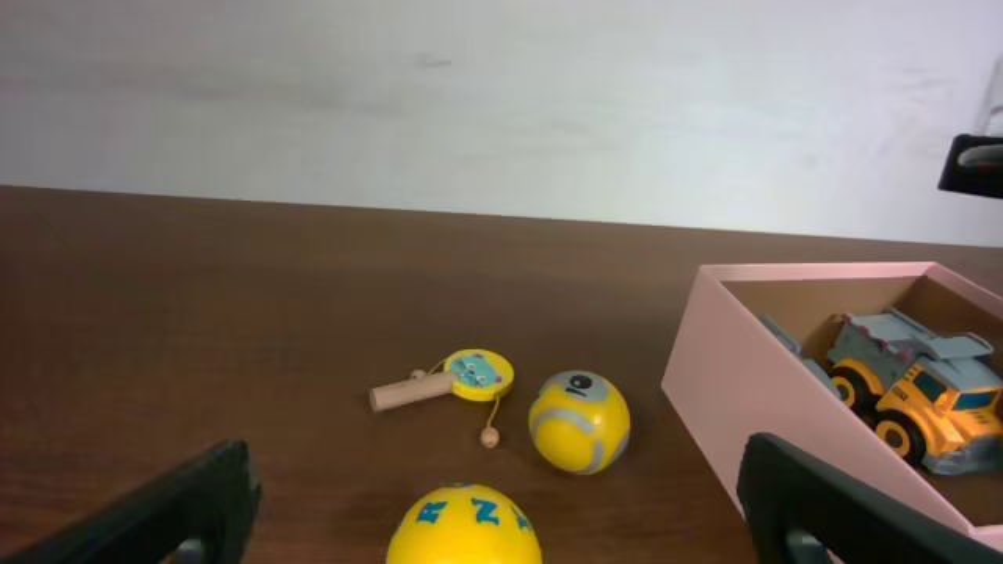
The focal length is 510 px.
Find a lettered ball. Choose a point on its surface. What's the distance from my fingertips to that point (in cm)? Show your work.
Where the fingertips would meet: at (498, 463), depth ~ 9.5 cm
Lettered ball: at (580, 415), depth ~ 27.2 cm
Forward = object depth - fingertip depth = 27.2 - 9.5 = 17.7 cm
Right of the fingertips ~ 4.2 cm
Down from the fingertips ~ 3.7 cm
Distance = sqrt(forward**2 + right**2 + down**2) = sqrt(17.7**2 + 4.2**2 + 3.7**2) = 18.6 cm
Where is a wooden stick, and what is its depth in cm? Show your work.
Position in the image: (412, 390)
Opposite edges: (370, 401), (454, 380)
Span in pixels = sqrt((454 - 370)**2 + (401 - 380)**2) = 87 px
Actual span ~ 5.7 cm
Distance from the camera = focal length * actual span / span in pixels = 510 * 5.7 / 87 = 33.4 cm
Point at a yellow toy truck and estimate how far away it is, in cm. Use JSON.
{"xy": [917, 386], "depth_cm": 30.3}
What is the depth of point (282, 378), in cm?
34.8
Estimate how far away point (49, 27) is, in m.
0.494
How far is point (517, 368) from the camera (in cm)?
37.8
